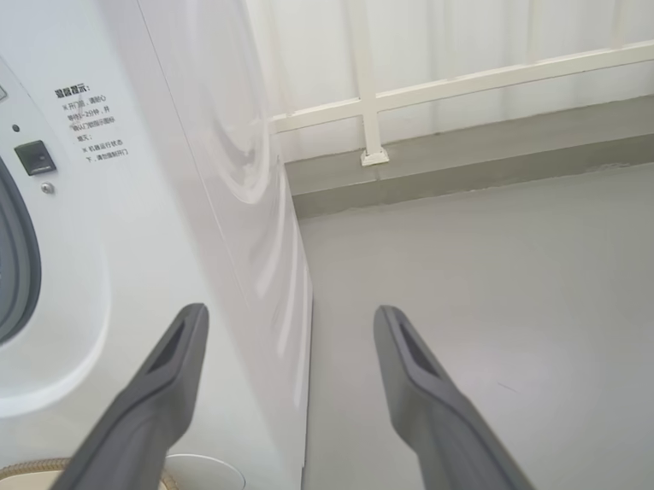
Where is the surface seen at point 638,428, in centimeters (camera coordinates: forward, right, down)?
(52.0, 37.3, 22.1)

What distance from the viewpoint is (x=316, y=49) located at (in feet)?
3.780

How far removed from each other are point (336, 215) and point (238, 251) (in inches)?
31.61

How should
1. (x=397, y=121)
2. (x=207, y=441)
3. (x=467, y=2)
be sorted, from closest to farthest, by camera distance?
(x=207, y=441)
(x=467, y=2)
(x=397, y=121)

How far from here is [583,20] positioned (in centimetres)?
113.0

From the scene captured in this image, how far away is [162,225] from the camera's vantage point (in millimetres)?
286

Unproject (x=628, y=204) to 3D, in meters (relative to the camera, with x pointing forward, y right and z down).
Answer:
(0.945, 0.622, -0.081)

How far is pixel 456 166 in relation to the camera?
1.120 metres

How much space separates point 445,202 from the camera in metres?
1.111

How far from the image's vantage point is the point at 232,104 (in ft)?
1.452

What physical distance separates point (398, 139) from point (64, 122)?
1160 millimetres

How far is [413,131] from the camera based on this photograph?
4.297ft

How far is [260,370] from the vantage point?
15.79 inches

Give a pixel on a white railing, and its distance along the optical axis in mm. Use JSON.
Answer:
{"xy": [500, 74], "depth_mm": 1163}

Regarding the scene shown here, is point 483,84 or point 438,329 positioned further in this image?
point 483,84

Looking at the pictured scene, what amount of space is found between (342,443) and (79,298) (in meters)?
0.398

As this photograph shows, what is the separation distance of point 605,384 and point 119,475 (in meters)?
0.675

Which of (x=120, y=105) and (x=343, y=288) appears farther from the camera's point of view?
(x=343, y=288)
